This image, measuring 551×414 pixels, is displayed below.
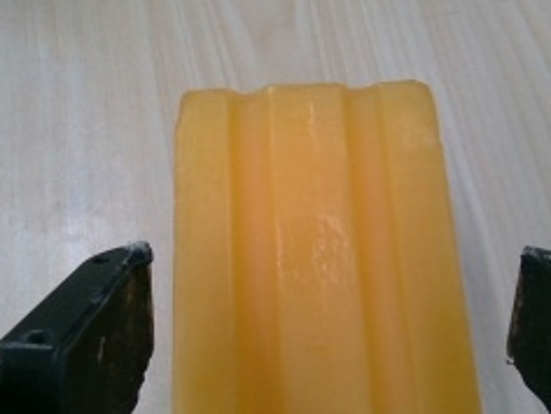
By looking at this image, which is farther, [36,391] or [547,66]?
[547,66]

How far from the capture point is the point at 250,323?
0.12 m

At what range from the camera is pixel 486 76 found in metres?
0.24

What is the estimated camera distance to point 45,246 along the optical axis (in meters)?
0.22

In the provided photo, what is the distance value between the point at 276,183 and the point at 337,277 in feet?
0.09

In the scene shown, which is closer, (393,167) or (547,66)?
(393,167)

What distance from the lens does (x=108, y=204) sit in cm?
22.4

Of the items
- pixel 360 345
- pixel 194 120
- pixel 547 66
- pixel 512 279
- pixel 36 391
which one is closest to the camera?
pixel 36 391

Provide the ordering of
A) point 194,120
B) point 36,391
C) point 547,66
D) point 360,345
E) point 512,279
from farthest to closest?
point 547,66, point 512,279, point 194,120, point 360,345, point 36,391

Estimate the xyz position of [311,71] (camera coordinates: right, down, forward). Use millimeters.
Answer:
(17, -64, 244)

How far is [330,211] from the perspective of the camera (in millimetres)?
127

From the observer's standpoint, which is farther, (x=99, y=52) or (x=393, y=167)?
(x=99, y=52)

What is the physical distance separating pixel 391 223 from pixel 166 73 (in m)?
0.16

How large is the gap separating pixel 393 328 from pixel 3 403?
8.3 cm

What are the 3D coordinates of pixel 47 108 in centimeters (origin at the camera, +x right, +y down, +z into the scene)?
(-10.7, -4.6, 24.1)

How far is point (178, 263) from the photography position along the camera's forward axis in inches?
5.01

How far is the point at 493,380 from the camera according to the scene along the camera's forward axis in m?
0.19

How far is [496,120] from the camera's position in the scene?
23.2 cm

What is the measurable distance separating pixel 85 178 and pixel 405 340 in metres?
0.17

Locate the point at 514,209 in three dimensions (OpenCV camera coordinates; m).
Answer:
(0.103, 0.001, 0.217)

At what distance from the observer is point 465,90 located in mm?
238

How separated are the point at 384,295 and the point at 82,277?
70mm
